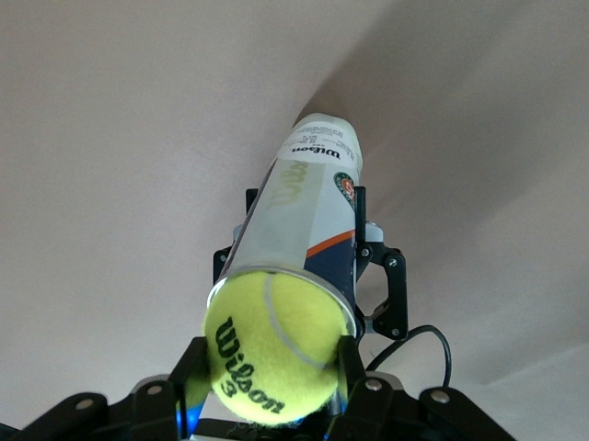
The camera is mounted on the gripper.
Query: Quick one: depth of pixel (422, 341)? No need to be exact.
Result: About 50 centimetres
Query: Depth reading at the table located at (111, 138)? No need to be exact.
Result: About 36 centimetres
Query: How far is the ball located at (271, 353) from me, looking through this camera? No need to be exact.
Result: About 13 centimetres
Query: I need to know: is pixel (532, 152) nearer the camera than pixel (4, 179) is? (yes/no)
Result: Yes
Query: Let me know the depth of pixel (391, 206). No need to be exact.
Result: About 37 centimetres
